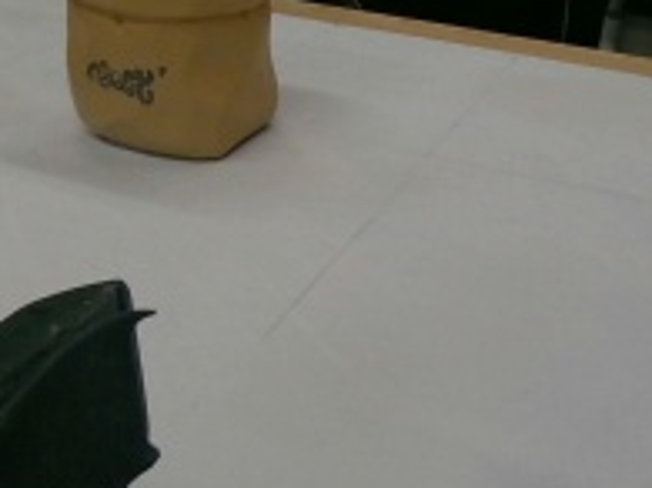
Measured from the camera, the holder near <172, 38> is 285 mm away.
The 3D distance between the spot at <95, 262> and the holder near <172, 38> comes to 91 mm.
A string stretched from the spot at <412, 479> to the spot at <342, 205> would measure 130 mm.
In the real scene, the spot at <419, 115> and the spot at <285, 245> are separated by 126 mm, point to point.
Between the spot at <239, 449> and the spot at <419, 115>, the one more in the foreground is the spot at <239, 449>.
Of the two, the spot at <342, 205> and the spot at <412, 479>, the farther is the spot at <342, 205>.
